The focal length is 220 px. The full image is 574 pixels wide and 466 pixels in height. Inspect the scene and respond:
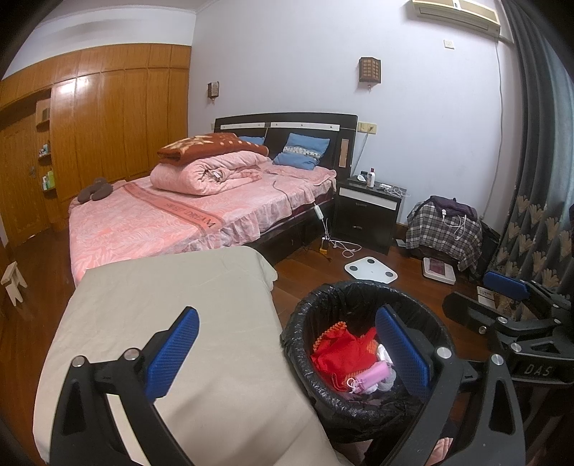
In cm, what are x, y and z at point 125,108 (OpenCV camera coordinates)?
(-227.5, -191.9, 200.5)

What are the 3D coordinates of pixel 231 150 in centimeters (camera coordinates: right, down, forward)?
(-35.7, -61.2, 129.9)

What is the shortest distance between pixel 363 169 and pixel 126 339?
1.957 meters

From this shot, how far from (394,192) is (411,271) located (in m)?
0.585

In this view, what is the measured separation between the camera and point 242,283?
1.674 ft

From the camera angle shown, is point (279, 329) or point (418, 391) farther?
point (279, 329)

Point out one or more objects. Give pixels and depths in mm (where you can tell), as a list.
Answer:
- beige cloth (172,315)
- black-lined trash bin (323,305): 438 mm
- curtain (538,215)

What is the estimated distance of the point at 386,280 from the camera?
1282 mm

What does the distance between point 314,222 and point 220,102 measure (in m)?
2.223

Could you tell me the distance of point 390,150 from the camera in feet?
5.141

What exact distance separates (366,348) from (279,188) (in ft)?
3.925

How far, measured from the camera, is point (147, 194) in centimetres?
130.5

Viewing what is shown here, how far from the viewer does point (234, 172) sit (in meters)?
1.385

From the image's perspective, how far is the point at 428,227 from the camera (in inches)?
53.63

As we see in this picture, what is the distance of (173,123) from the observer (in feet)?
9.074

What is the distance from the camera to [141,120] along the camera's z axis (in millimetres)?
2312

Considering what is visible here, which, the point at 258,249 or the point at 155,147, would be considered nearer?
the point at 258,249

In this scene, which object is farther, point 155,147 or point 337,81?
point 155,147
